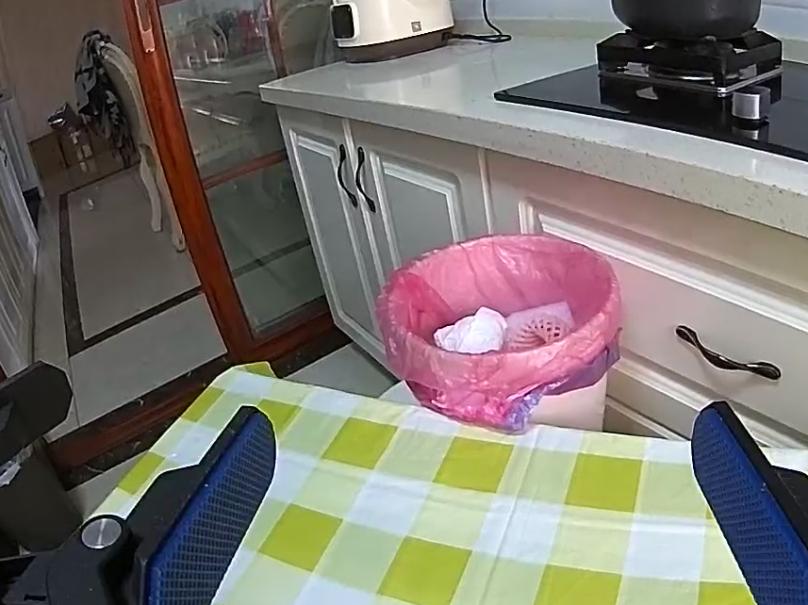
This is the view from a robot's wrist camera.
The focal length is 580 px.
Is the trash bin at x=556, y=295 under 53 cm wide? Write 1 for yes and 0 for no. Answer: 1
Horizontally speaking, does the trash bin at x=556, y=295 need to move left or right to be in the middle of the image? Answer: left
